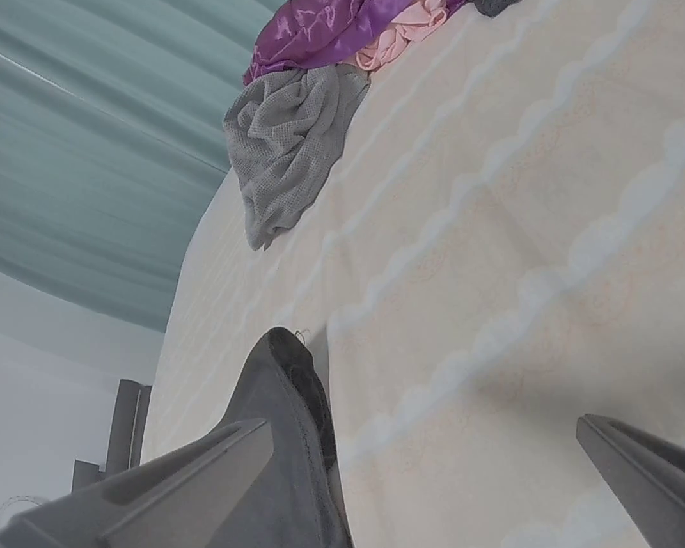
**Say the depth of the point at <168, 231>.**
Approximately 196.8 cm.

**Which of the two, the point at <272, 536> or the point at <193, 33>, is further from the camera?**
The point at <193, 33> is further.

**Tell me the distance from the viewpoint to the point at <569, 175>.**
Its depth is about 11.7 cm.

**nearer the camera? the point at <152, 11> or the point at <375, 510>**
It's the point at <375, 510>.

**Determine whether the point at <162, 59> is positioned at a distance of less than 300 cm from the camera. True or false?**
true

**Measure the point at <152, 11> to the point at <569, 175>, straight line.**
About 170.2 cm, straight-line.

